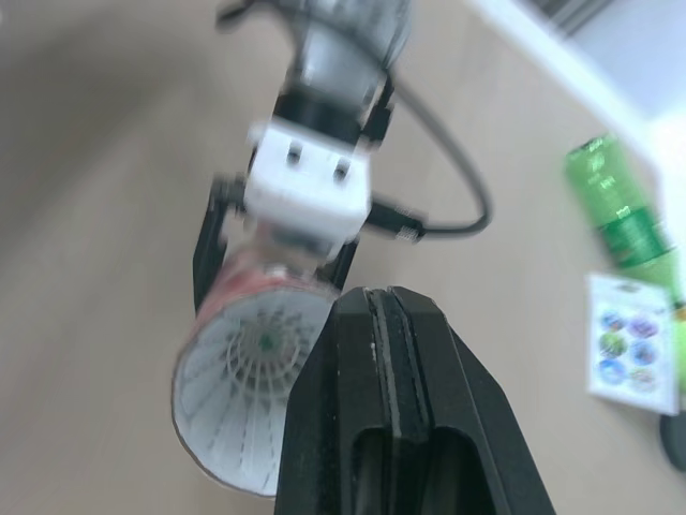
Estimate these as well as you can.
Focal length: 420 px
[INFO] nearer of the feathered shuttlecock seen at <253, 396> and pixel <341, 65>: feathered shuttlecock seen at <253, 396>
[INFO] nearer of pixel <494, 411> and pixel <299, 188>: pixel <494, 411>
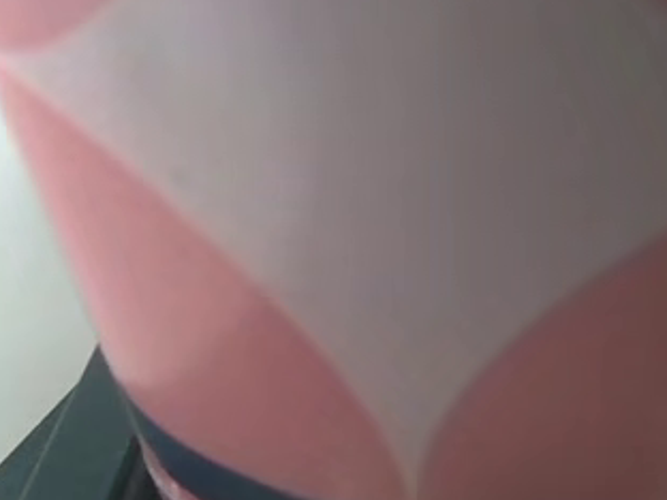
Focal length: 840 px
[INFO] nearer of the tube seen at <482, 178> and pixel <5, 483>: tube seen at <482, 178>
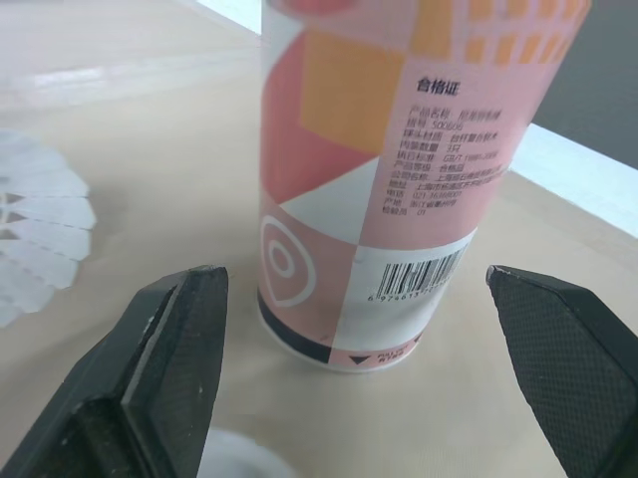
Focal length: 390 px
[INFO] nearer of pixel <454, 458> and pixel <461, 152>: pixel <461, 152>
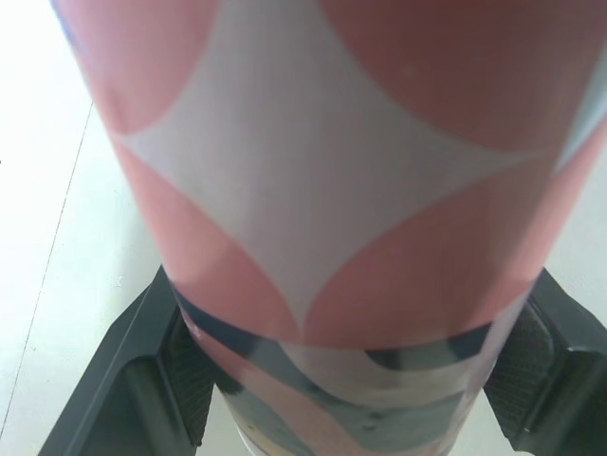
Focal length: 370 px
[INFO] nearer of pixel <336, 53> and pixel <525, 423>: pixel <336, 53>
